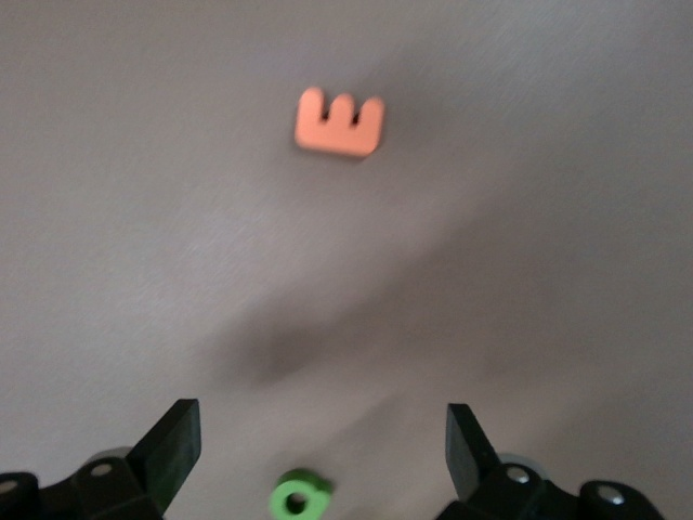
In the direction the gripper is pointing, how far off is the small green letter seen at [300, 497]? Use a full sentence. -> Measured along the approach axis, the fingertips are short of the small green letter seen at [300, 497] by 3.0 cm.
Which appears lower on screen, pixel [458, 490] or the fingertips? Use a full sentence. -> In the frame, pixel [458, 490] appears lower than the fingertips.
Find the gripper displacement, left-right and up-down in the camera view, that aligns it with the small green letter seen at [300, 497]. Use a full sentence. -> Getting the TCP in line with the small green letter seen at [300, 497] takes 1.3 cm to the left and 5.2 cm down.
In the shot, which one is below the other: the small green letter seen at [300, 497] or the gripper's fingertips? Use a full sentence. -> In the shot, the small green letter seen at [300, 497] is below the gripper's fingertips.
